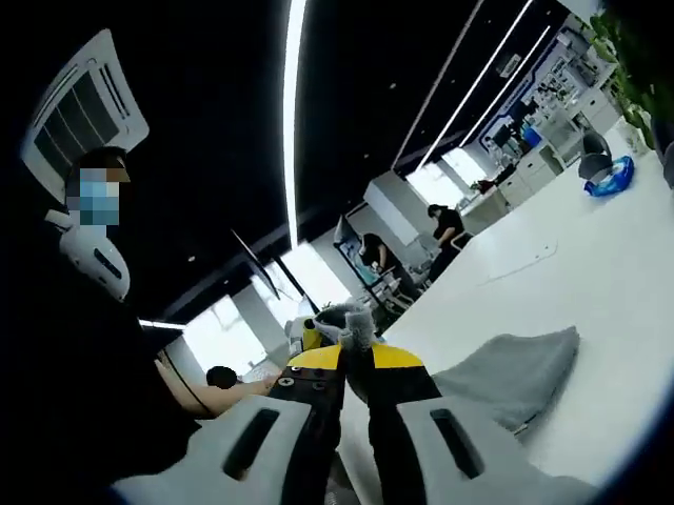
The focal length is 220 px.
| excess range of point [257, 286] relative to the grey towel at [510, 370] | 4.39 m |
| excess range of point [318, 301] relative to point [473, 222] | 1.64 m |
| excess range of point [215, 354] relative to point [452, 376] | 3.45 m |
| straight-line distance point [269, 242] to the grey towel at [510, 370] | 4.48 m |
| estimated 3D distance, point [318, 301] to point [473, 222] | 3.42 m |
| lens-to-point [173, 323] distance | 3.29 m |
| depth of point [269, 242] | 4.29 m |
